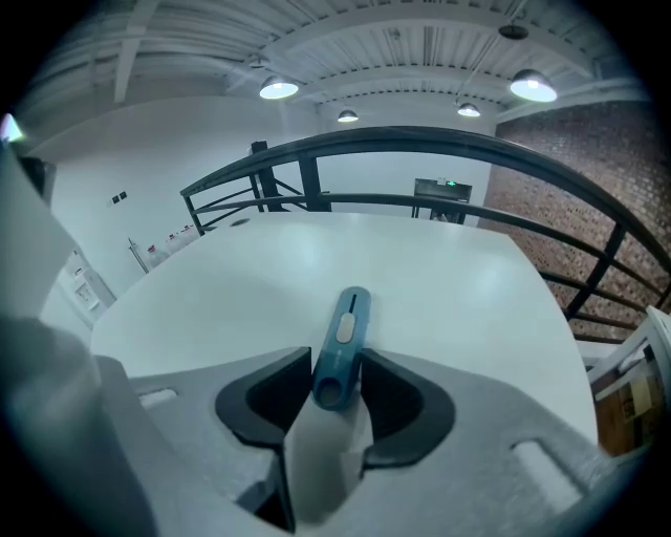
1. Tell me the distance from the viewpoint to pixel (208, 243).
Depth: 0.37 m.
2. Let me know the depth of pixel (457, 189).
4.51 m or so.
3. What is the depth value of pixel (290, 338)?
Depth: 0.14 m.
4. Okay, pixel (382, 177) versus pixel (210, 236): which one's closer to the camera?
Pretty sure it's pixel (210, 236).
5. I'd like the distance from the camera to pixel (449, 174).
Its depth is about 4.29 m.
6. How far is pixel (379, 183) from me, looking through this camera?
It's about 5.37 m away.
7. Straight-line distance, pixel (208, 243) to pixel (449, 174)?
It's about 6.62 m.
